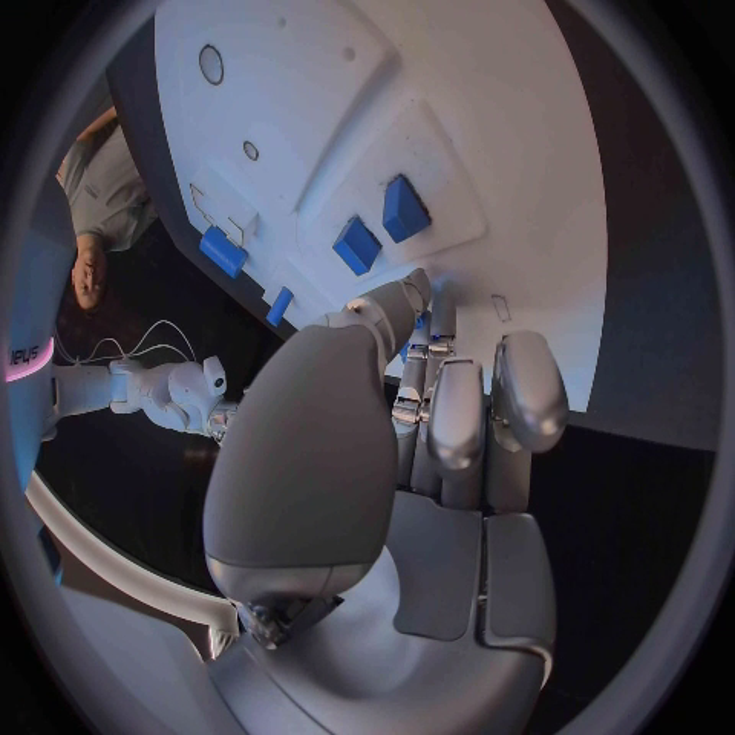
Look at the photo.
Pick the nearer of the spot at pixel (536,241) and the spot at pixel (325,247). The spot at pixel (536,241)
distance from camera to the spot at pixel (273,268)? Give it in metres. 0.233m
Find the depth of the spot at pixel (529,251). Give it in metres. 0.075m
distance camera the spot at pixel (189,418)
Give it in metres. 0.303m
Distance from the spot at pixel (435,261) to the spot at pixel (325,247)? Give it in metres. 0.085m
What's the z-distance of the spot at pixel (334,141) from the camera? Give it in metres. 0.074m
